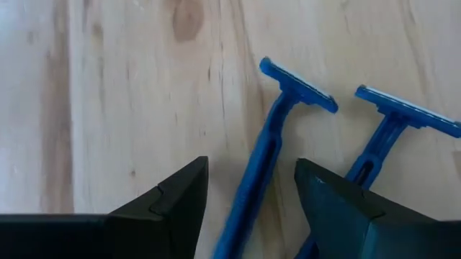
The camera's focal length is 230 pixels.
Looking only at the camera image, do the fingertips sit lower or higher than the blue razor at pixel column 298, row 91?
Lower.
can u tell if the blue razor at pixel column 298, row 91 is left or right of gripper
Right.
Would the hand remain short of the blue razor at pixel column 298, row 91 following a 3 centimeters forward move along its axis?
no
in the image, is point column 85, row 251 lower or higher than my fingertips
Lower.
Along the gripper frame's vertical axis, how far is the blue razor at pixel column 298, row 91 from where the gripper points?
Up by 3.6 centimeters.
